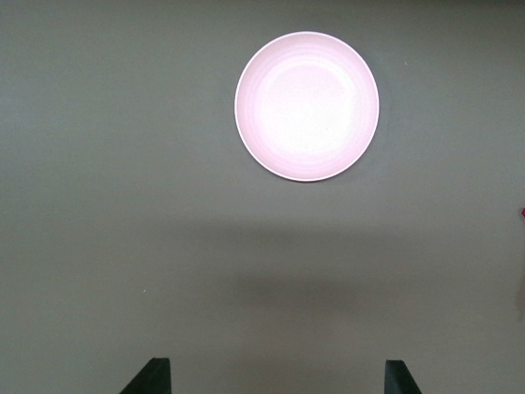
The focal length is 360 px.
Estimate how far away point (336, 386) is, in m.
0.589
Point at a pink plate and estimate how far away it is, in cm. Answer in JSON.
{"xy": [306, 100], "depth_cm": 51.0}
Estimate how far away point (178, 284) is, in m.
0.565
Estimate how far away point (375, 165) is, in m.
0.529
